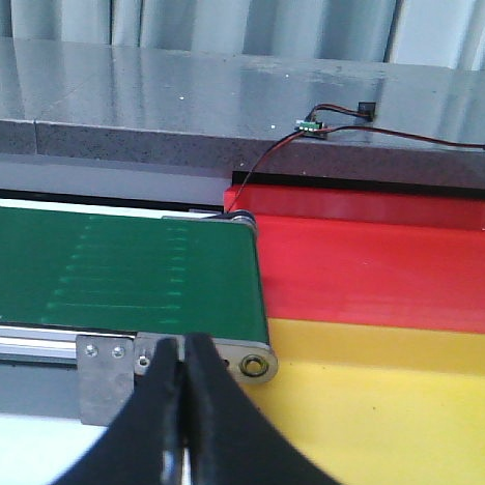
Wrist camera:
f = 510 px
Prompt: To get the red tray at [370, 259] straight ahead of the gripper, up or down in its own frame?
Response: down

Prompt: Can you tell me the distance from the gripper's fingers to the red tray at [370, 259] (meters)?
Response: roughly 0.437 m

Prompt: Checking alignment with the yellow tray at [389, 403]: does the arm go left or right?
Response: right

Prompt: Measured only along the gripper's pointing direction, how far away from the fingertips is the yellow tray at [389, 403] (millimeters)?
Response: roughly 184 mm

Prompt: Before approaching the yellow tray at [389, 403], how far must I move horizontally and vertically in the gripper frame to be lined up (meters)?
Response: right by 0.135 m; down by 0.153 m

